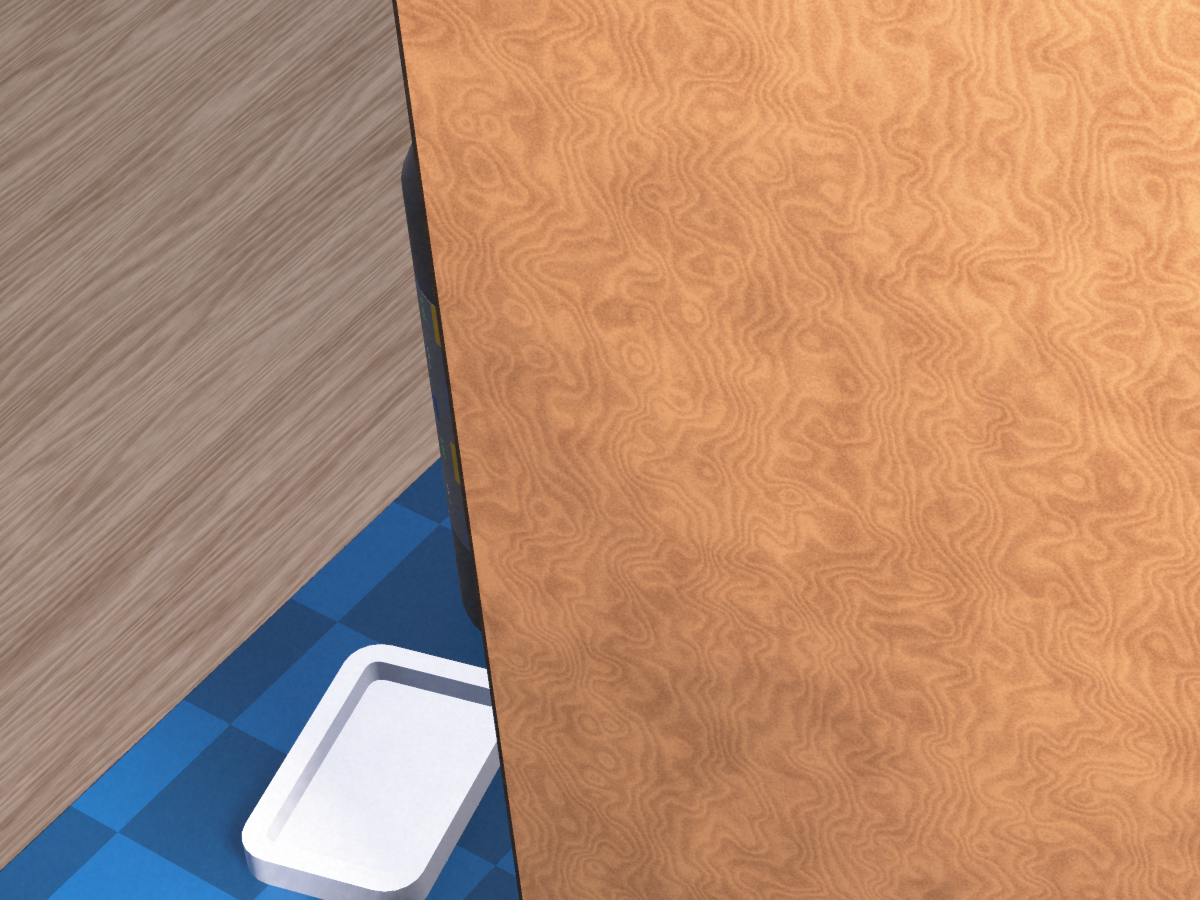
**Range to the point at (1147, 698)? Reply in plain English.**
Roughly 90.5 cm from the viewpoint.

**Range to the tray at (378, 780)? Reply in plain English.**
Roughly 126.8 cm from the viewpoint.

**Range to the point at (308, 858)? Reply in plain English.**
Roughly 123.3 cm from the viewpoint.

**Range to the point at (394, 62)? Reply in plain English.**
Roughly 263.5 cm from the viewpoint.

